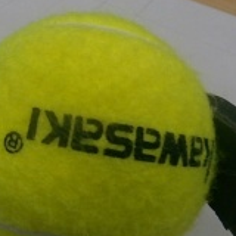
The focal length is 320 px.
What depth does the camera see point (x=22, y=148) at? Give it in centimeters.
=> 4.9 centimeters
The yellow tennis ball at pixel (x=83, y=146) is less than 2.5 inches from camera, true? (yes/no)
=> yes
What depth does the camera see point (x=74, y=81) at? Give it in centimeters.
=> 5.0 centimeters
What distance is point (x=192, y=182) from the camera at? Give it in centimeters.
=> 6.1 centimeters
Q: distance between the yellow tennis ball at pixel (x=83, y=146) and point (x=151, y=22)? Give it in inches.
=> 8.8 inches
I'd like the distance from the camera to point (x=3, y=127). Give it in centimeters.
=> 5.0 centimeters
